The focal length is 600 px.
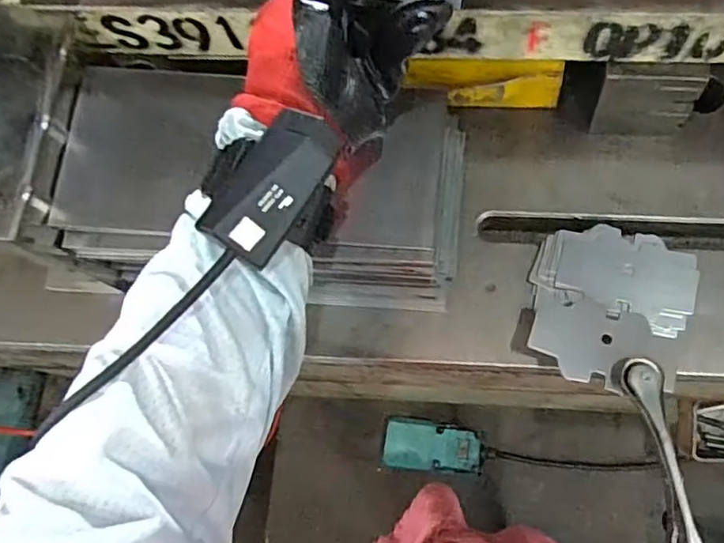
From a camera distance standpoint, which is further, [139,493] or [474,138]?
[474,138]

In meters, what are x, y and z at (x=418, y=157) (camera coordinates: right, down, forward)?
(0.042, -0.078, 0.420)

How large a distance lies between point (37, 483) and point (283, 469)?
110.6 centimetres

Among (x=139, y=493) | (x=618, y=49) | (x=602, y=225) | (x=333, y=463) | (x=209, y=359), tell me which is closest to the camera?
(x=139, y=493)

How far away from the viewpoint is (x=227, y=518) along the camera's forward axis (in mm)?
297

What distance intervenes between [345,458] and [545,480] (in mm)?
438

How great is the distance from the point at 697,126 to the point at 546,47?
16.9 cm

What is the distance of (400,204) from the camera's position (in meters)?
0.415

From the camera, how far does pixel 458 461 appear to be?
119.2 centimetres

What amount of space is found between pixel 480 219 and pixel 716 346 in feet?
0.702

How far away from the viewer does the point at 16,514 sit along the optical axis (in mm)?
255

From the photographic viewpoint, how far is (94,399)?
273 millimetres

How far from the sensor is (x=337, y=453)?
1314mm

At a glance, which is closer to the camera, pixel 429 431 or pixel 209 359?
pixel 209 359

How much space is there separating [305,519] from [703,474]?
0.928 meters

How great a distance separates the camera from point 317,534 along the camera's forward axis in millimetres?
1277

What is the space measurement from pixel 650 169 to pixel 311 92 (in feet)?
1.014

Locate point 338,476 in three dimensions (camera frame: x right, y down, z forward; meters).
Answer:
(-0.046, 0.452, 1.308)

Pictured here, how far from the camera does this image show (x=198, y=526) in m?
0.284

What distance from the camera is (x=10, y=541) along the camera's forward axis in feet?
0.812

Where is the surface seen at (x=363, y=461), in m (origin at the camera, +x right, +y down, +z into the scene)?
(0.008, 0.424, 1.311)

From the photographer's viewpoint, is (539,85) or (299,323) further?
(539,85)

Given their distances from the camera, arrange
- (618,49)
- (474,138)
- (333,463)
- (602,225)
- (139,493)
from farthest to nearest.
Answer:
(333,463) > (474,138) > (602,225) > (618,49) > (139,493)
